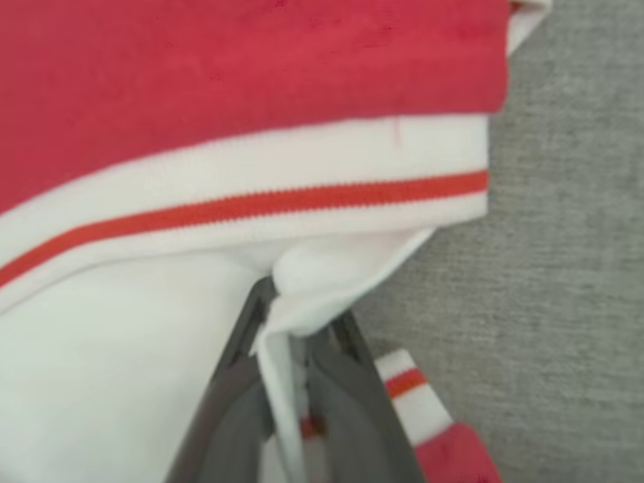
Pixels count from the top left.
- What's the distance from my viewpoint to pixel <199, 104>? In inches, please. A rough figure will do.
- 4 in
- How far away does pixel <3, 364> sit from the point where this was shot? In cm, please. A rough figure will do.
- 10 cm
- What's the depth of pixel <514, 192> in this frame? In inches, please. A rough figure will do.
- 4 in
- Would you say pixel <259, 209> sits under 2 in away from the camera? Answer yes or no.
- no
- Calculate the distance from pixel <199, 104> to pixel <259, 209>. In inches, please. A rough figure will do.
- 1 in
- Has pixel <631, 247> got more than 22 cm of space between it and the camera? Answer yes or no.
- no
